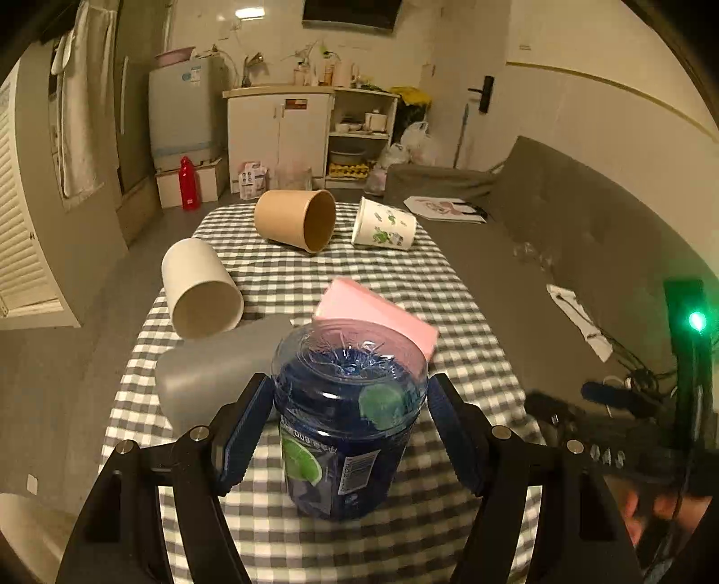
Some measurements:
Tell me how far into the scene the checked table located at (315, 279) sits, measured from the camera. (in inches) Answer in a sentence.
Seen from the camera, the checked table lies at a depth of 13.0 inches.

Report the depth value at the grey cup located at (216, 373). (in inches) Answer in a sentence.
From the lens, the grey cup located at (216, 373) is about 5.9 inches away.

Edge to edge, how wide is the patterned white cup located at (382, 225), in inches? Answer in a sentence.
The patterned white cup located at (382, 225) has a width of 2.3 inches.

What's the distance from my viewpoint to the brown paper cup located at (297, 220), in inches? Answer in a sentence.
In this image, the depth of the brown paper cup located at (297, 220) is roughly 12.5 inches.

